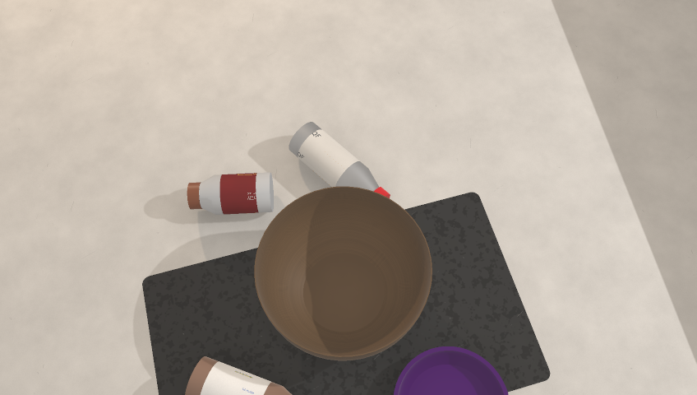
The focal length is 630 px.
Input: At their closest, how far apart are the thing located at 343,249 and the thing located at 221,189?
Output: roughly 4.4 cm
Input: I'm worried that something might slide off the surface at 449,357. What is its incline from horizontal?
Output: roughly 55 deg
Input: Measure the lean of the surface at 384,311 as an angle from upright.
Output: roughly 51 deg
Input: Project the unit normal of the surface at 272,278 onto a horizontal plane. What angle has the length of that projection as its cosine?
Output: roughly 28 deg
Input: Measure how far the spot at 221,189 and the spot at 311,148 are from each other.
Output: roughly 11.1 cm
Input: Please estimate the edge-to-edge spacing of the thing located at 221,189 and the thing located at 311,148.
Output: roughly 3.7 cm
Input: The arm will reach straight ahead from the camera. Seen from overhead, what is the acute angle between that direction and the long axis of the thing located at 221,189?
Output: roughly 87 deg
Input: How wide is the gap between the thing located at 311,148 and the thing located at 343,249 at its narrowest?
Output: roughly 1.8 cm
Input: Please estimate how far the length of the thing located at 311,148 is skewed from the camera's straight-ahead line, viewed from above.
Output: roughly 47 deg
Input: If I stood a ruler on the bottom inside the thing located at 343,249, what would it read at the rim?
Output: roughly 8.6 cm
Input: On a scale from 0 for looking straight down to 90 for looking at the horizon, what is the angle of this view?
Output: roughly 24 deg
